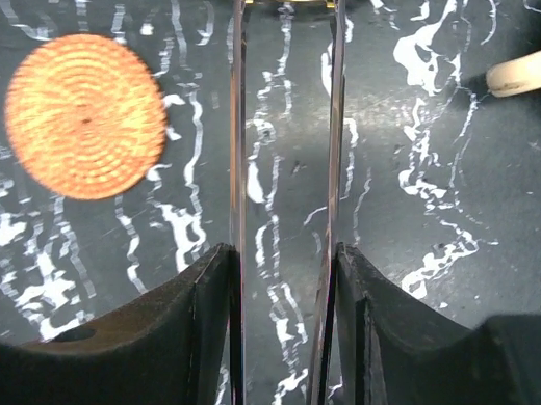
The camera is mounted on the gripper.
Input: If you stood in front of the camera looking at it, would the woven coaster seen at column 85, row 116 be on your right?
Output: Yes.
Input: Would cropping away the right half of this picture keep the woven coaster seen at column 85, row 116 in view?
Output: Yes.
